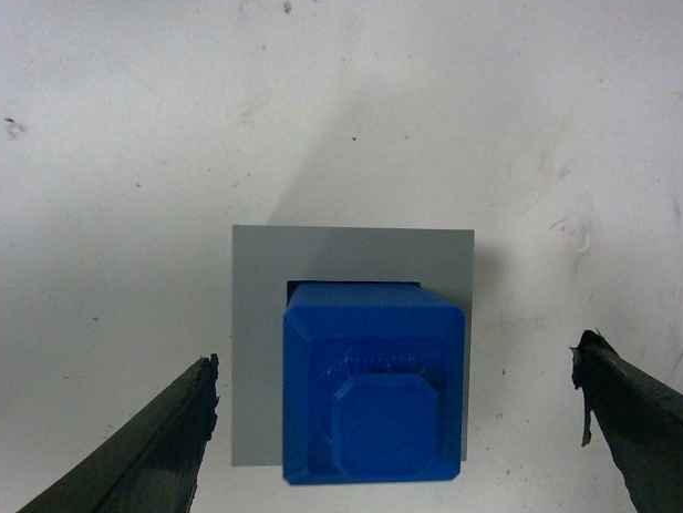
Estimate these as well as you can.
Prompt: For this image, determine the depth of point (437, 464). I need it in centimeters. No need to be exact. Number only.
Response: 10

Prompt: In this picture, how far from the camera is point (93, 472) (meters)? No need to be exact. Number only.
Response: 0.07

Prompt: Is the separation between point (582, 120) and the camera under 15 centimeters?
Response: No

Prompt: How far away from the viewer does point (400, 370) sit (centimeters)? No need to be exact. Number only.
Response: 10

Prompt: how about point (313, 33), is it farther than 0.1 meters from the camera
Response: Yes

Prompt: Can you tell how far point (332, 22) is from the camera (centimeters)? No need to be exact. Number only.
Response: 23

